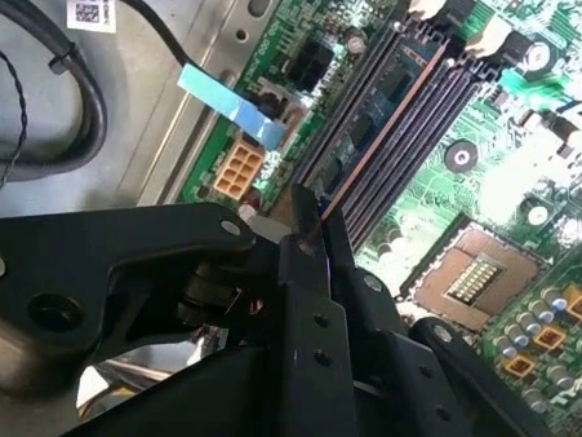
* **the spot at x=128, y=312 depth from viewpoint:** 94 mm
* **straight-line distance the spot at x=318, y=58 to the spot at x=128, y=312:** 95 mm
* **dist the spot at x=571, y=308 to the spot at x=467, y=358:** 121 mm
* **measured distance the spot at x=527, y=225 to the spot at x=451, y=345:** 103 mm
